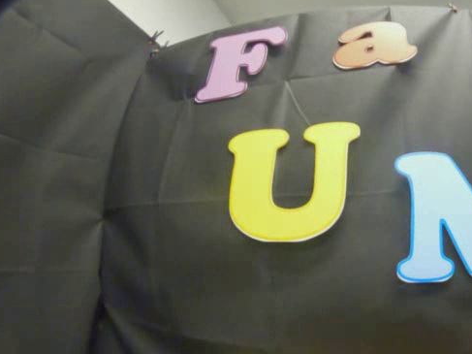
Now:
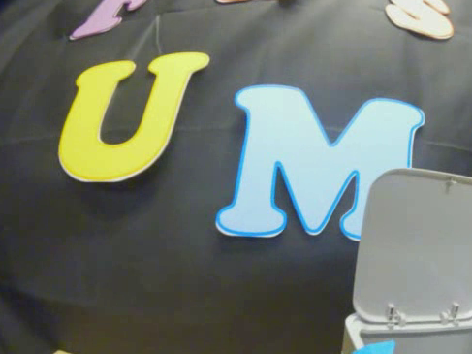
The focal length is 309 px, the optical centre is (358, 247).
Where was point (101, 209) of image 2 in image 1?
[279, 263]
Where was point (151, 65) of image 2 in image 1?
[306, 134]
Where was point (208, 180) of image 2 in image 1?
[380, 237]
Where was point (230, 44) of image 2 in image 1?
[369, 112]
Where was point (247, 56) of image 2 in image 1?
[390, 124]
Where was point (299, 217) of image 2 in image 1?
[464, 263]
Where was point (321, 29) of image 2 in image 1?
[442, 93]
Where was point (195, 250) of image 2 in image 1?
[374, 295]
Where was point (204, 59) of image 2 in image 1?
[355, 129]
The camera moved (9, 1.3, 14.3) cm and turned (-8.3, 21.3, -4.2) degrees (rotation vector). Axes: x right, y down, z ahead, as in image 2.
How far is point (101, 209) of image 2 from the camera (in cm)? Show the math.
Same point in image 1: (279, 263)
Lens distortion: too large to triangulate
Estimated depth: about 45.0 cm
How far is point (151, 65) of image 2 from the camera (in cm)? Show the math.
Same point in image 1: (306, 134)
Lens distortion: too large to triangulate
Estimated depth: about 42.5 cm
